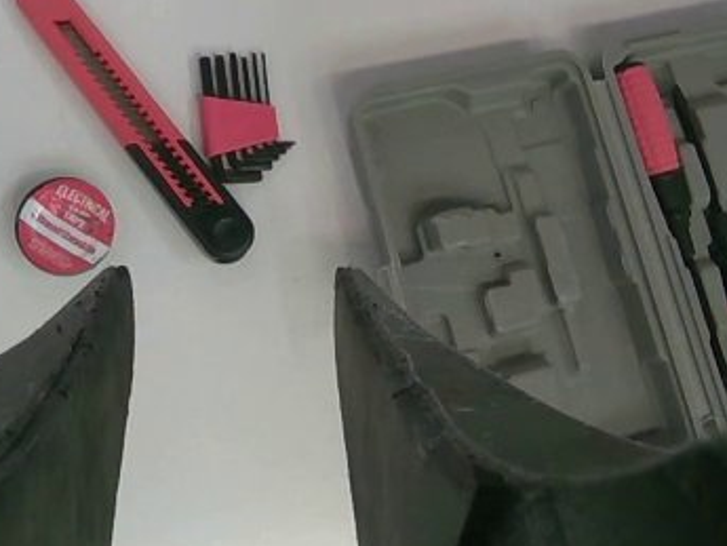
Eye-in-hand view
The along-axis distance from the fingertips to the grey tool case near [525, 243] works out to 14.1 centimetres.
In this image, the small round red disc near [66, 222] sits on the gripper's left.
Measured along the approach axis, the fingertips are short of the small round red disc near [66, 222] by 13.4 centimetres.
The side offset from the fingertips to the grey tool case near [525, 243] works out to 13.4 centimetres right.
